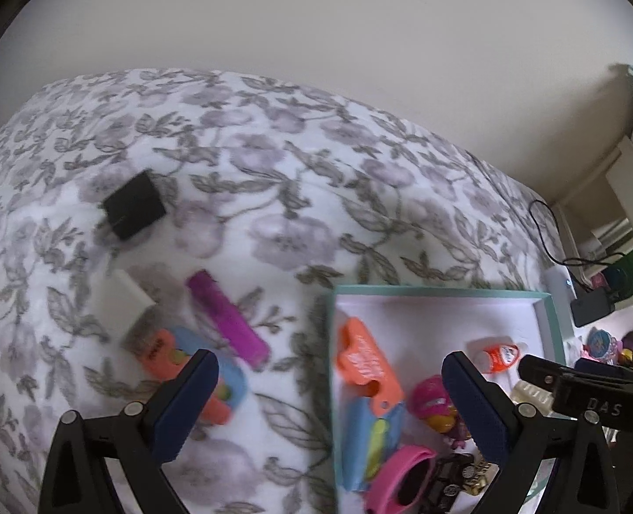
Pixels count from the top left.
(1) Pixel (384, 341) and pixel (136, 105): which is further from the camera?
(1) pixel (136, 105)
(2) pixel (384, 341)
Solution: (1)
(2) What's the straight distance from the purple tube at (227, 318) over to pixel (384, 341)?
(1) 5 inches
(2) 11 inches
(3) 3 inches
(4) 7 inches
Solution: (1)
(3) Is pixel (350, 432) located more distant from the camera compared to the purple tube at (227, 318)?
(1) No
(2) Yes
Solution: (1)
